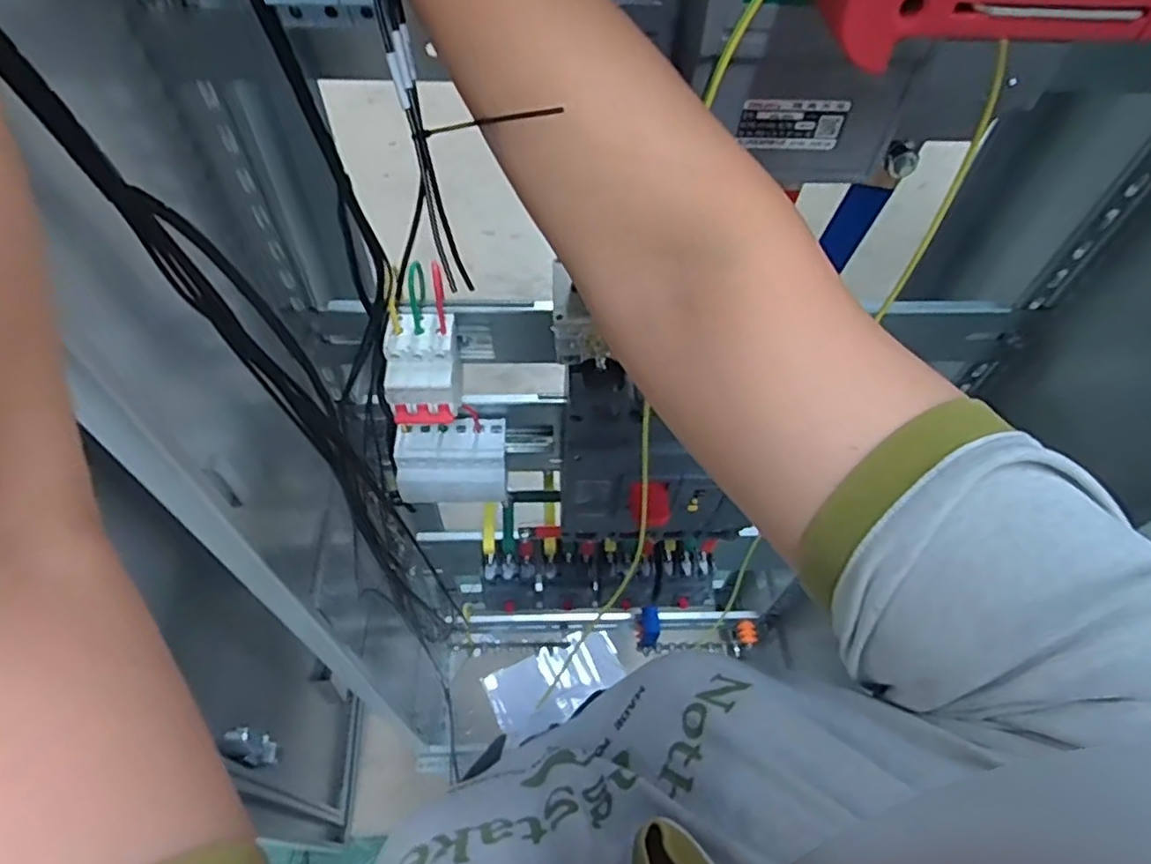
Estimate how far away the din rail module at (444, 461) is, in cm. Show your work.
Edge pixels: (394, 461), (506, 461)
True size ≈ 11.5 cm
Size in the image = 506 − 394 = 112 px
Focal length ≈ 650 px
Depth = focal length × true size / size in the image = 650 × 11.5 / 112 = 66.7 cm
